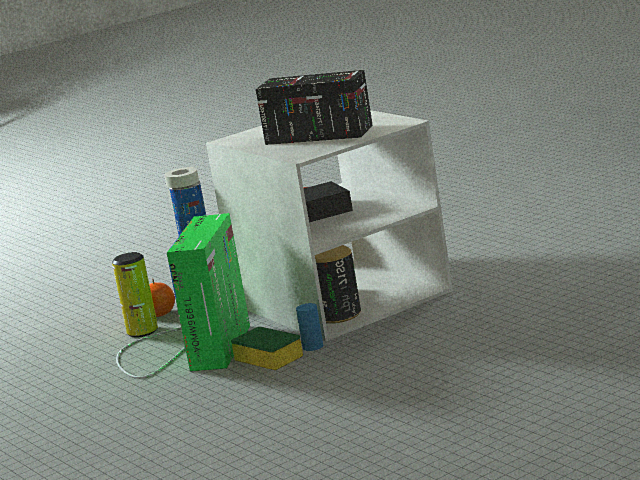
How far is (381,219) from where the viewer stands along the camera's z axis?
2.618 metres

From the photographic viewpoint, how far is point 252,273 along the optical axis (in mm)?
2695

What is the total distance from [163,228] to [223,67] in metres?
1.566

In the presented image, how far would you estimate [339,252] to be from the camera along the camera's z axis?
259.4 centimetres

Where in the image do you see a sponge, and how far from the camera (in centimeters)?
(267, 348), 247.0 centimeters

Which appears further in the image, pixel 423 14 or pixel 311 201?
pixel 423 14

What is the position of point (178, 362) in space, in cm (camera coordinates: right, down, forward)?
(-22.2, 19.2, 257.2)

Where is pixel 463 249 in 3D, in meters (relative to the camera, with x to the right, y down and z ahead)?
(0.252, 0.017, 2.875)

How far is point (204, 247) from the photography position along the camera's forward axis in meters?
2.461

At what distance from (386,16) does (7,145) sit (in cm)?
143.7

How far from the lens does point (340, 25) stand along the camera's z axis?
202.00 inches

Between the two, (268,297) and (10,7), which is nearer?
(268,297)

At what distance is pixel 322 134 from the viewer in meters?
2.581

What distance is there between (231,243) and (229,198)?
10.4 centimetres

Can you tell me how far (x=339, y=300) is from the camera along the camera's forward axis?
2.594 meters

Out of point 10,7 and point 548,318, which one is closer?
point 548,318

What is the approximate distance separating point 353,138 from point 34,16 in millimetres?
3318

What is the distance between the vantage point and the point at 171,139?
13.200 ft

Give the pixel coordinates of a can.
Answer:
(338, 284)
